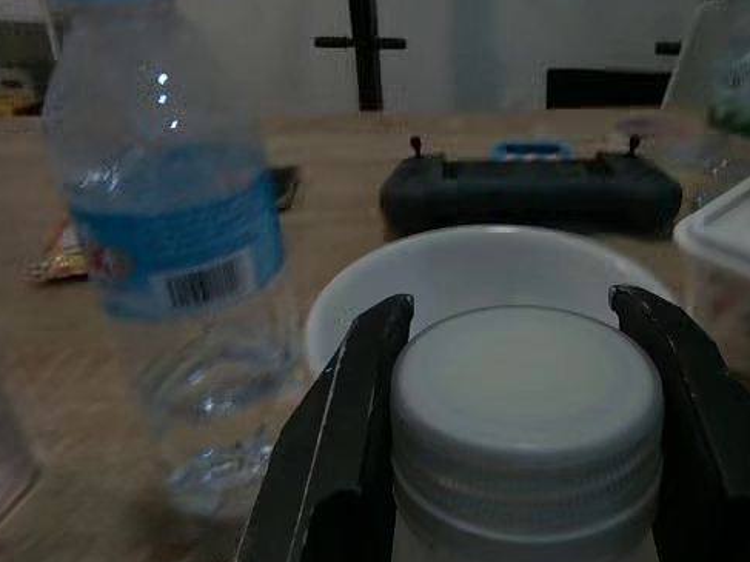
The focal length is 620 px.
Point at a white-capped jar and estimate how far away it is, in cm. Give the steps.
Position in the image: (527, 424)
Edges: (393, 441), (661, 441)
Span in pixels = 661 − 393 = 268 px
Physical span ≈ 3.2 cm
Distance = focal length × physical span ÷ span in pixels = 620 × 3.2 ÷ 268 = 7.4 cm
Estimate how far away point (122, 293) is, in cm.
17.8
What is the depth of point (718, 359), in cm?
7.9
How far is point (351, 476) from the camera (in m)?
0.06
